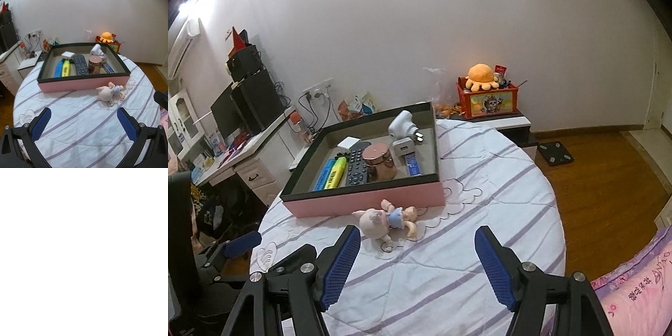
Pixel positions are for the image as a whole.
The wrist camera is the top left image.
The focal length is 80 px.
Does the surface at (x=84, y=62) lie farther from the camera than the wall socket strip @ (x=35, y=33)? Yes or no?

no

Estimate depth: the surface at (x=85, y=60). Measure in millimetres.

344 millimetres

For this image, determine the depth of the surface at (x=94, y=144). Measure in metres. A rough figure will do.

0.14 metres

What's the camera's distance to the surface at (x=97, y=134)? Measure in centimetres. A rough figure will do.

16 centimetres

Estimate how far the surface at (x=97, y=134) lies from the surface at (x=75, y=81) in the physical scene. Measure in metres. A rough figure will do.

0.15 metres

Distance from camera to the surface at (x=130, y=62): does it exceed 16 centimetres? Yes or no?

yes

